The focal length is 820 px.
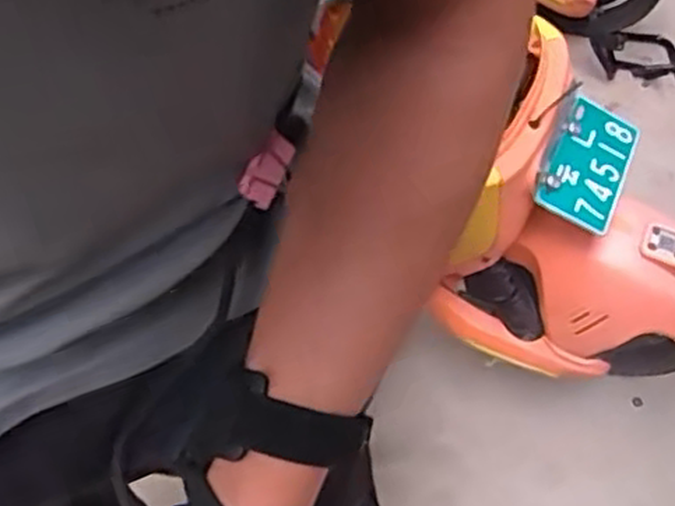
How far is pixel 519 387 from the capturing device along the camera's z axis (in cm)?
129.8

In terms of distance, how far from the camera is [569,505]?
1.19 metres

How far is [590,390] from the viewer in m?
1.29

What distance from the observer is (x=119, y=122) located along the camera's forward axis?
0.28 meters

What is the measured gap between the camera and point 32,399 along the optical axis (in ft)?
1.30

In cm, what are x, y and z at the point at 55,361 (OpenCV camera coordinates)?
(-11.7, 4.7, 39.4)

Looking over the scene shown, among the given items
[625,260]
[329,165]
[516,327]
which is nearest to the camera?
[329,165]

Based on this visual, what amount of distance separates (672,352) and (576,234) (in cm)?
31.2

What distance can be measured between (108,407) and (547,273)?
0.68 meters

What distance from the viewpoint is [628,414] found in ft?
4.15

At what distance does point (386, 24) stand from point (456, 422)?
3.398 feet

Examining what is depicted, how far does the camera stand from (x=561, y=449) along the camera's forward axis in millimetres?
1233

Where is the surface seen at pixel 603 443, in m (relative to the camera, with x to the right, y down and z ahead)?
(0.415, 0.299, 1.232)

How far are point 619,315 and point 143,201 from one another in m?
0.84

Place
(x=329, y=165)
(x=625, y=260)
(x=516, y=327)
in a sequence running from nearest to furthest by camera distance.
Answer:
(x=329, y=165)
(x=625, y=260)
(x=516, y=327)

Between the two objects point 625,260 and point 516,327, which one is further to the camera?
point 516,327

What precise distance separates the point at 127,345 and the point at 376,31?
0.625 ft

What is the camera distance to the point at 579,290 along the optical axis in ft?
3.36

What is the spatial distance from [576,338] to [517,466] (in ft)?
0.87

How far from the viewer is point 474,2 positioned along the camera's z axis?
11.62 inches

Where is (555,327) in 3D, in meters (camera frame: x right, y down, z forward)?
(0.293, 0.101, 1.070)
